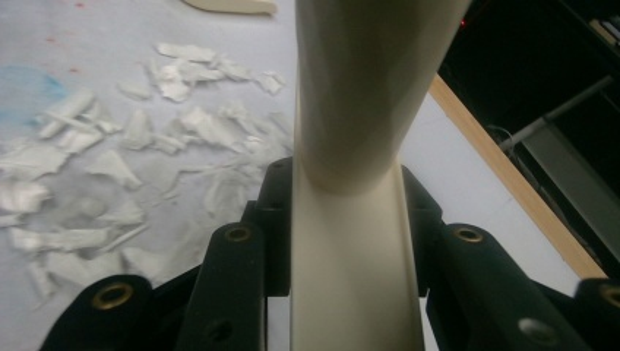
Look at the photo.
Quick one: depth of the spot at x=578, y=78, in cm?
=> Somewhere near 124.4cm.
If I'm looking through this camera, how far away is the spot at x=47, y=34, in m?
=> About 0.216m from the camera.
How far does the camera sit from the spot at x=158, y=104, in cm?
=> About 22.3cm.
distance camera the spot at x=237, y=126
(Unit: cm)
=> 24.4cm from the camera.
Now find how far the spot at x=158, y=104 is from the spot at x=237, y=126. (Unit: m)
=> About 0.057m.
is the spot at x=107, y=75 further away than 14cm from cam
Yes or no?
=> yes
